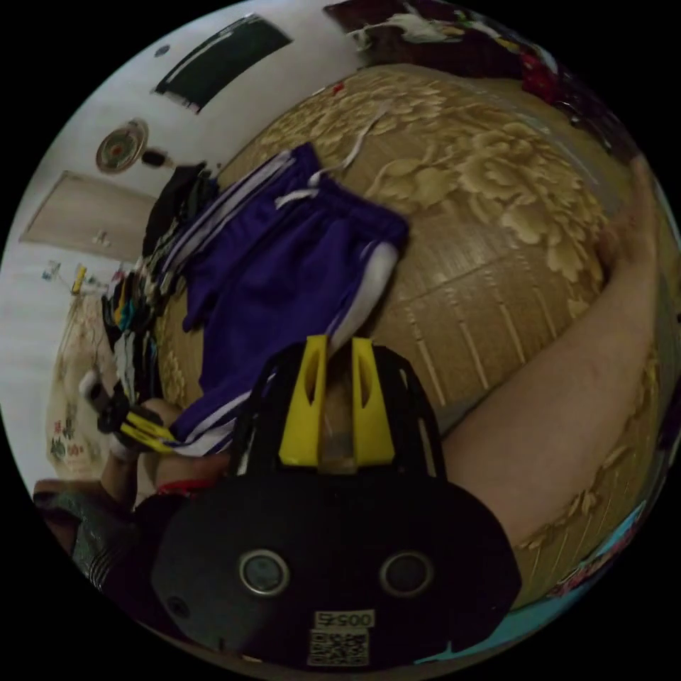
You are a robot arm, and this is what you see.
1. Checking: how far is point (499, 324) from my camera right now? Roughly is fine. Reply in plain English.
Point (499, 324) appears at a camera distance of 0.17 m.
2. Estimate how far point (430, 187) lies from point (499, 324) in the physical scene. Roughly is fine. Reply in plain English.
The vector from point (499, 324) to point (430, 187) has a length of 0.20 m.
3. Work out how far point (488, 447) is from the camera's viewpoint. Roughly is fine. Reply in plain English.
Point (488, 447) lies at roughly 0.12 m from the camera.
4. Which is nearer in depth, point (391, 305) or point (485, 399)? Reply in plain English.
Weighing point (391, 305) against point (485, 399) for camera distance, the nearer is point (485, 399).
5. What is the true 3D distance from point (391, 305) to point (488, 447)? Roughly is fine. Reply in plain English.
The straight-line distance between point (391, 305) and point (488, 447) is 0.18 m.
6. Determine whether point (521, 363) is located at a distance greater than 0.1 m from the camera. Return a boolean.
true
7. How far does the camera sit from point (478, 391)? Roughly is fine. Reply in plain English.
Point (478, 391) appears at a camera distance of 0.18 m.
